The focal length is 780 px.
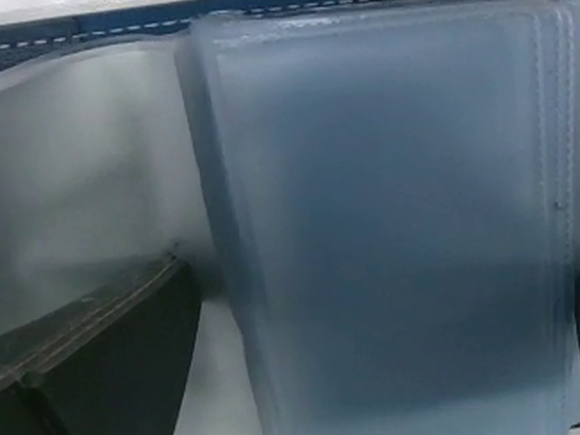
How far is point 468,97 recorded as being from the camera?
5.04 inches

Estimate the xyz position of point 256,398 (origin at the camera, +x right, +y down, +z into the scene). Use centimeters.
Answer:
(-0.6, 3.8, 16.5)

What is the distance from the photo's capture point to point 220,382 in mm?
168

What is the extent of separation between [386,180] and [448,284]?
0.081 feet

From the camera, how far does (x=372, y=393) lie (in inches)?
6.09

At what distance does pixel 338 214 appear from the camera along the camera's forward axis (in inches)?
5.46

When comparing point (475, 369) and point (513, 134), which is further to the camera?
point (475, 369)

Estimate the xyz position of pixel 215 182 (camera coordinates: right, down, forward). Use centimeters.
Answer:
(-1.3, -0.6, 14.2)

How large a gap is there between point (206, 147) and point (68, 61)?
0.03 metres

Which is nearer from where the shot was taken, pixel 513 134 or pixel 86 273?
pixel 513 134

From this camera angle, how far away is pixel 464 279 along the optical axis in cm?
14.4

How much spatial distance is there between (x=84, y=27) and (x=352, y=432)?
9.2 cm

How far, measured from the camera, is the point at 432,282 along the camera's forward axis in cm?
14.4

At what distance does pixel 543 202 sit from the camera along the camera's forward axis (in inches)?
5.40

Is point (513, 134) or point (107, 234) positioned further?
point (107, 234)

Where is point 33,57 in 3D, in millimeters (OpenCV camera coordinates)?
(-43, -28, 140)

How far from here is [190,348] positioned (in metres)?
0.15

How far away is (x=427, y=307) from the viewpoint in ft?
0.48

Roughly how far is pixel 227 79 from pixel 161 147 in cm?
2.5

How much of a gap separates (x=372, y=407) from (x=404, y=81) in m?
0.07

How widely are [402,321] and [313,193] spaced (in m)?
0.03
